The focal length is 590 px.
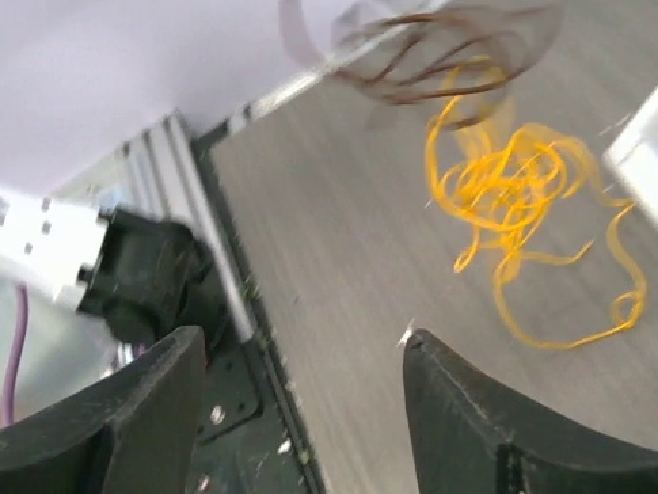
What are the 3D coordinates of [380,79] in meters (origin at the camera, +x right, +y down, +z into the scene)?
(0.052, -0.171, 0.610)

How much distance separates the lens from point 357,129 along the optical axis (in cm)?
58.6

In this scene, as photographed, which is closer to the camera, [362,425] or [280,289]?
[362,425]

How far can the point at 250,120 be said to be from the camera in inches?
26.85

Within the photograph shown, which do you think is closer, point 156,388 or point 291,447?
point 156,388

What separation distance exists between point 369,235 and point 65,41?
386 mm

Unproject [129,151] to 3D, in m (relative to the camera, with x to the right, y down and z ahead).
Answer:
(-0.244, -0.117, 0.715)

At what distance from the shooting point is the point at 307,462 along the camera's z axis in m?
0.435

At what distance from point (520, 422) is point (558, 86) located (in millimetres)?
493

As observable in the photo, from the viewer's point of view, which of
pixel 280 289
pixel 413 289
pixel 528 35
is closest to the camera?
pixel 413 289

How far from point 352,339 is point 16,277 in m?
0.249

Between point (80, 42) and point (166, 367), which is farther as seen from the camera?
point (80, 42)

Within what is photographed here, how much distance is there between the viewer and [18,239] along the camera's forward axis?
381 millimetres

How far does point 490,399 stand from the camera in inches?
3.72

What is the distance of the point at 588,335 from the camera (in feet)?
1.314

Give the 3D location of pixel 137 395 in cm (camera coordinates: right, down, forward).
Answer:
(-3.1, 2.4, 9.5)

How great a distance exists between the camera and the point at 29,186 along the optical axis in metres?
0.720

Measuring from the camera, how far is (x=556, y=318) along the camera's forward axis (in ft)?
1.359

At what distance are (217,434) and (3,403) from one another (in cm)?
26.9

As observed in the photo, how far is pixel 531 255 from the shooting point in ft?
1.465

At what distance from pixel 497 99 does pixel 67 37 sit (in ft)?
1.441

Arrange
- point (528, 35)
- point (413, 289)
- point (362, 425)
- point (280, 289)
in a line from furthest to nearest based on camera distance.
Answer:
1. point (528, 35)
2. point (280, 289)
3. point (413, 289)
4. point (362, 425)

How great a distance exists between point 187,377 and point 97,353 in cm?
48.6
